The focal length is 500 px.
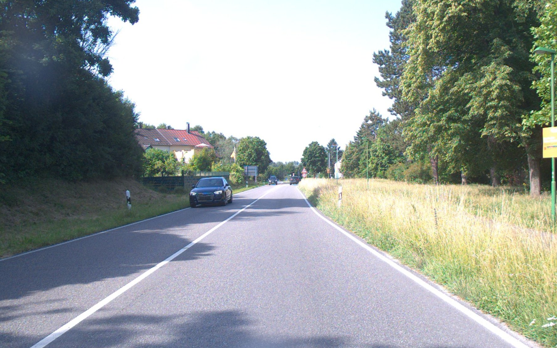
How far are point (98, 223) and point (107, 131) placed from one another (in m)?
12.1

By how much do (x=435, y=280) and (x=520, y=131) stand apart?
20547 mm

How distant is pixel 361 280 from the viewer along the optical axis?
7288 mm

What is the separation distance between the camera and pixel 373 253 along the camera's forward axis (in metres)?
9.81

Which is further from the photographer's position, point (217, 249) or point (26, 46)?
point (26, 46)

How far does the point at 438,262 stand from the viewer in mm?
7616

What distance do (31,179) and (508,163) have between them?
32151mm

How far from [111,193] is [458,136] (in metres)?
19.7

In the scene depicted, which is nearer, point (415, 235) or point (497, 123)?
point (415, 235)

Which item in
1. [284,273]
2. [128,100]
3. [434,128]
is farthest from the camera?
[128,100]

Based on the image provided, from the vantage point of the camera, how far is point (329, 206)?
19176 mm

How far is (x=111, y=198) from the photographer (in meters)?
26.1

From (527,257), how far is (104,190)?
2409 centimetres

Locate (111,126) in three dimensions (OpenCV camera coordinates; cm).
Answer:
(-929, -251, 2785)

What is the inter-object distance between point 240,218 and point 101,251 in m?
6.90

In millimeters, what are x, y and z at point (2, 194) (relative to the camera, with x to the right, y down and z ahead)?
(-10195, 715, 18563)

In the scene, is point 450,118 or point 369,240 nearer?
point 369,240

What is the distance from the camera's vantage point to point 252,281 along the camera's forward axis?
723cm

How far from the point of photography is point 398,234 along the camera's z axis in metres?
10.1

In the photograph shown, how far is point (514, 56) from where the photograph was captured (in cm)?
2762

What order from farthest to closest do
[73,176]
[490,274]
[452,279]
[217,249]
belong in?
[73,176] → [217,249] → [452,279] → [490,274]

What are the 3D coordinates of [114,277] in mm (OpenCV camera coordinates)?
(-2516, 1515, 7697)

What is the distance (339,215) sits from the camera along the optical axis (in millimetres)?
16657
